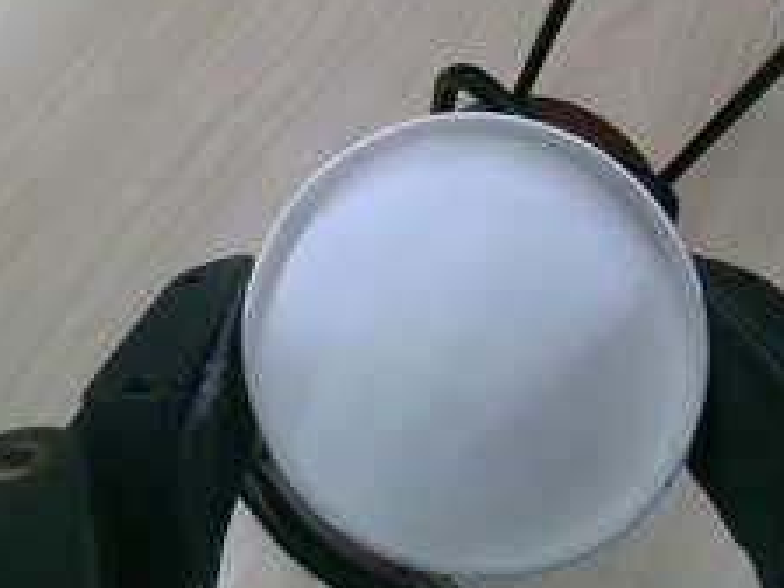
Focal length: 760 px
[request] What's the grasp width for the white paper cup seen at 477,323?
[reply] 0.051 metres
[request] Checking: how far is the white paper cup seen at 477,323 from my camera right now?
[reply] 0.084 metres
